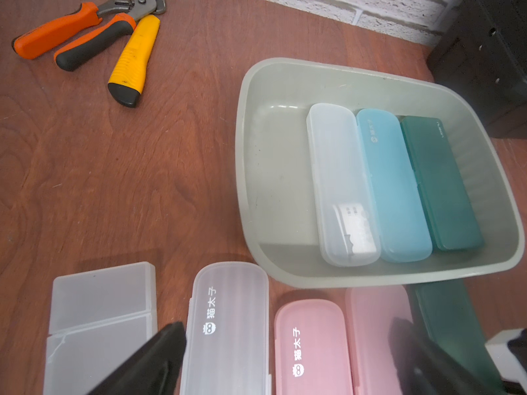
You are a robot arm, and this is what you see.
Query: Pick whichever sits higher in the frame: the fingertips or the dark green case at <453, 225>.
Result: the dark green case at <453, 225>
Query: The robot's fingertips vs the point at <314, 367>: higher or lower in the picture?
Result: higher
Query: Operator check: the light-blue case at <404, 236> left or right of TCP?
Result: right
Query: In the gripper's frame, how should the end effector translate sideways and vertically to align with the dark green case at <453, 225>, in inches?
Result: 8.5 inches right, 2.8 inches down
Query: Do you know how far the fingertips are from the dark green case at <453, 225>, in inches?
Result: about 11.6 inches
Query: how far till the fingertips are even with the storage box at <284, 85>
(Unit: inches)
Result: about 10.6 inches
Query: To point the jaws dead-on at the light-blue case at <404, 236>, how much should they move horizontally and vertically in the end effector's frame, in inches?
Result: 5.7 inches right, 3.0 inches down
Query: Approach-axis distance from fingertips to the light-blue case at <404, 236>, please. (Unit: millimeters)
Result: about 170 millimeters
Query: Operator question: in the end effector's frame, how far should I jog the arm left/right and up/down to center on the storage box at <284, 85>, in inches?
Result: 0.3 inches left, 3.3 inches up
